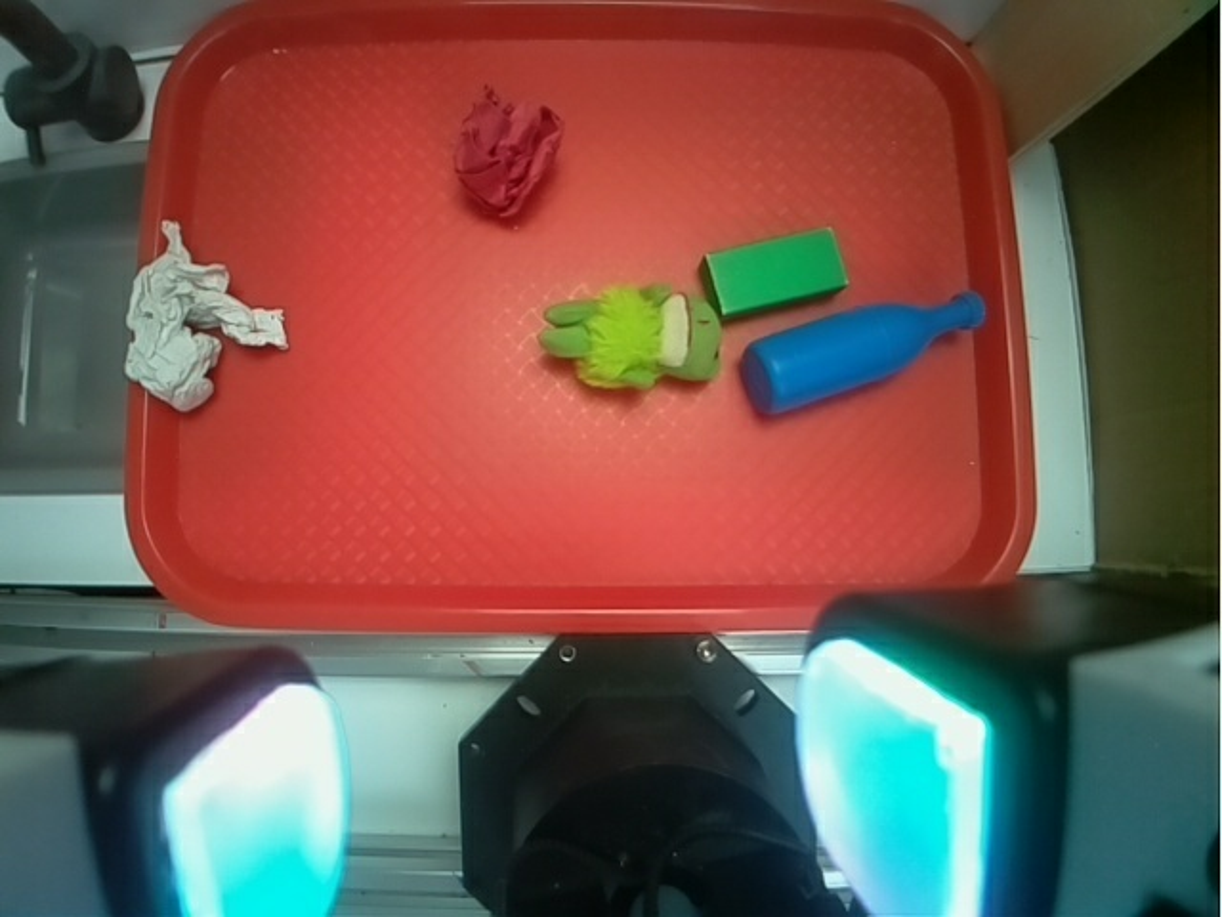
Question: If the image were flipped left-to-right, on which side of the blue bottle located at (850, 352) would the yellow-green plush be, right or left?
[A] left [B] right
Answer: [B]

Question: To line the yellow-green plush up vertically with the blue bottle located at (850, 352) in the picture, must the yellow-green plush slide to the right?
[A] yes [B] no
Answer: [A]

